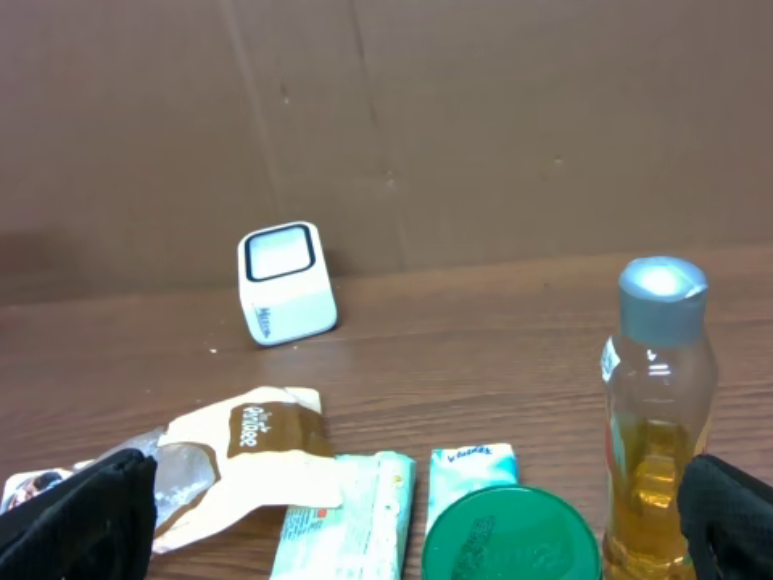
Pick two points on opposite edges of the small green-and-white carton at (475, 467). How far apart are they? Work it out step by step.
Actual size ≈ 5.5 cm
Edge pixels: (429, 492), (511, 448)
Size in the image = sqrt((511 - 429)^2 + (492 - 448)^2) = 93 px
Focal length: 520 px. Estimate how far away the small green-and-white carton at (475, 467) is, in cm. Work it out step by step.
Depth = focal length * actual size / size in the image = 520 * 5.5 / 93 = 30.8 cm
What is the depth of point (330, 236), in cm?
65.4
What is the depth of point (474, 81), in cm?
54.2
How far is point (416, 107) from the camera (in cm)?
56.5
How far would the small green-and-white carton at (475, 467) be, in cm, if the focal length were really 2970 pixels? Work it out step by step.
Depth = focal length * actual size / size in the image = 2970 * 5.5 / 93 = 175.6 cm
